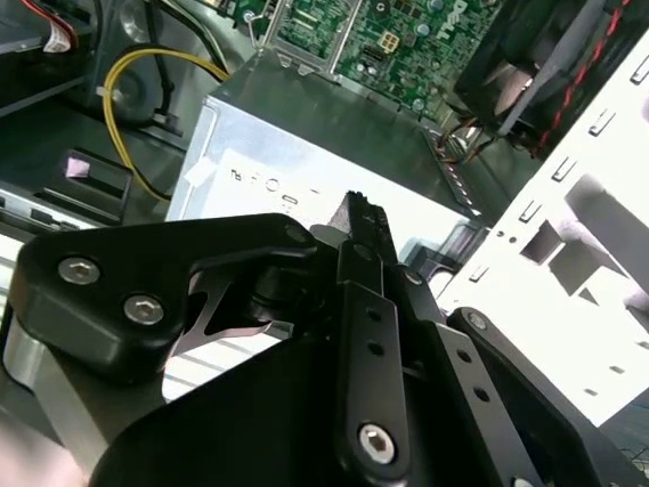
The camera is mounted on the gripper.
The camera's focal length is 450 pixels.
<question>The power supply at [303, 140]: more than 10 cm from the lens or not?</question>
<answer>Yes</answer>
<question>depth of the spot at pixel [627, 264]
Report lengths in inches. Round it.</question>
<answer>12 in</answer>
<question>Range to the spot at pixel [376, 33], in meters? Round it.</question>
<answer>0.31 m</answer>
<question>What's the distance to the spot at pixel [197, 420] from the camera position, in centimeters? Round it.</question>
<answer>6 cm</answer>
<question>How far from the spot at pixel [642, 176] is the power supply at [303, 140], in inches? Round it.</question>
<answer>12 in</answer>
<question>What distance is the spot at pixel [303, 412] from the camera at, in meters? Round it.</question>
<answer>0.07 m</answer>
